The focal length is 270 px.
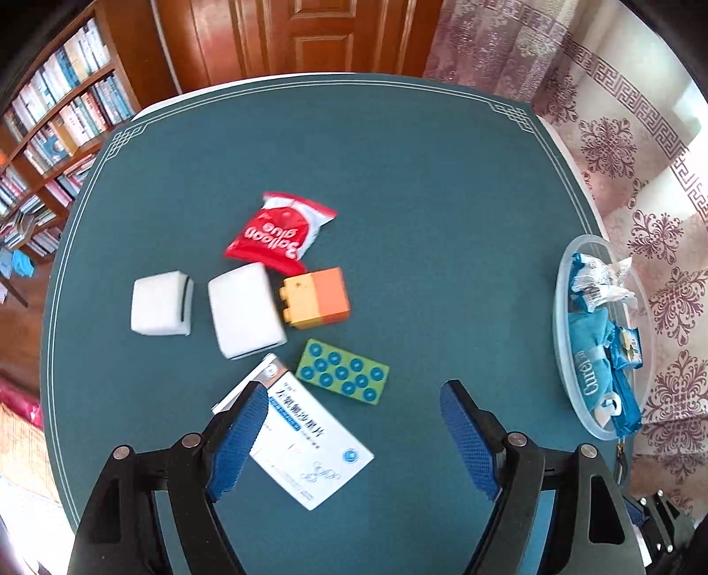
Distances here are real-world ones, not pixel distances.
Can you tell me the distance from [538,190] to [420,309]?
0.237 meters

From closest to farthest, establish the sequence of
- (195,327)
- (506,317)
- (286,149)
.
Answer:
(195,327) → (506,317) → (286,149)

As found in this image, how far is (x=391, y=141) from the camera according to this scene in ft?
0.849

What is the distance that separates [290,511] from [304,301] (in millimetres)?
161

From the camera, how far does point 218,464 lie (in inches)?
2.43

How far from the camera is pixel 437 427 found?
0.617 ft

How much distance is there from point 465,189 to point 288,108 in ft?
0.779

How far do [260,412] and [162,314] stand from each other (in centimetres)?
13.2

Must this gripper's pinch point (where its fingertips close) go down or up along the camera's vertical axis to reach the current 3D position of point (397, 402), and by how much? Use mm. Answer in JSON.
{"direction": "down", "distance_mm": 33}

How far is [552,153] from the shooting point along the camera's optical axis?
289mm

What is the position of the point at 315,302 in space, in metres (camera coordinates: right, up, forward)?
(-0.027, 0.005, 0.176)

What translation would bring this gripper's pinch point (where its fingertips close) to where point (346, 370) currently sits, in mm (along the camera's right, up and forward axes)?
(-7, -6, 51)

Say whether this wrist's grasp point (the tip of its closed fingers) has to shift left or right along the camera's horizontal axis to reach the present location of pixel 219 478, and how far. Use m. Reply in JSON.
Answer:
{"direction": "left", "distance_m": 0.039}

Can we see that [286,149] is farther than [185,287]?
Yes

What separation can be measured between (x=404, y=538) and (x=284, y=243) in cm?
25.3

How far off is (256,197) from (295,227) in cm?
7.0

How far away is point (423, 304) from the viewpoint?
0.696 ft

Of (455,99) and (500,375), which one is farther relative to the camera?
(455,99)

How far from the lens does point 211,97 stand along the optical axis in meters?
0.270

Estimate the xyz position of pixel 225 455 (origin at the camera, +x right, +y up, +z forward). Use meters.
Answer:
(-0.040, -0.044, 0.067)

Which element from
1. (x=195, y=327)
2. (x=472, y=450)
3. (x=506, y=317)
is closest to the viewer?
(x=472, y=450)

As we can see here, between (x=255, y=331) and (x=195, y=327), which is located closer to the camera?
(x=255, y=331)

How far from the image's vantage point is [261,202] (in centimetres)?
22.7

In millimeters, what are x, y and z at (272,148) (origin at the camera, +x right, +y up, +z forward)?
(-90, 174, 246)

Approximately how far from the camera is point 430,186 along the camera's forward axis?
0.245 metres

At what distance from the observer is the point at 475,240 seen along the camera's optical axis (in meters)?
0.232

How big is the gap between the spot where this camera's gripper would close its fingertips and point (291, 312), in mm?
69
